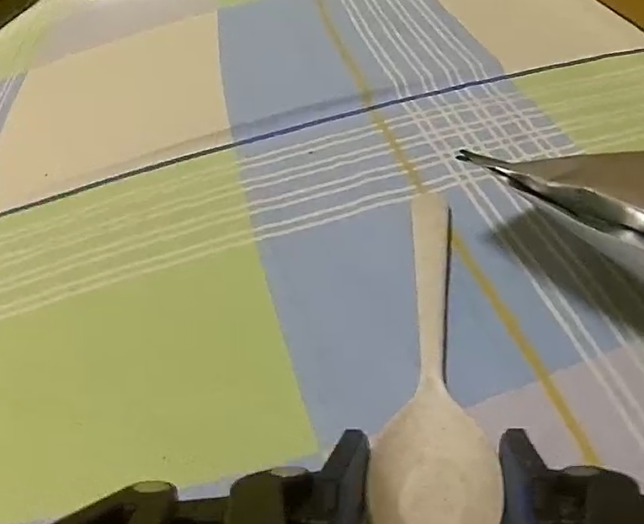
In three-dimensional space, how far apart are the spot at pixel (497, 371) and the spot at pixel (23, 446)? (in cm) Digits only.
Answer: 16.0
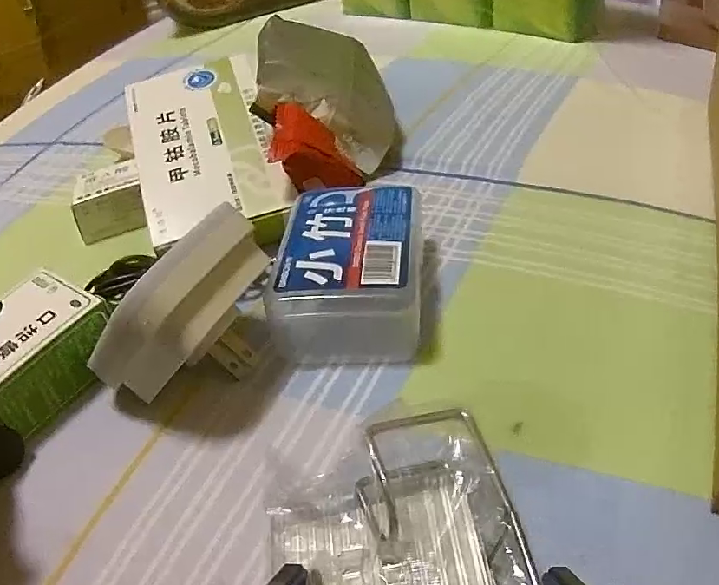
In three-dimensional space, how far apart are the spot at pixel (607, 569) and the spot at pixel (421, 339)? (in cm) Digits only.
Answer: 11.3
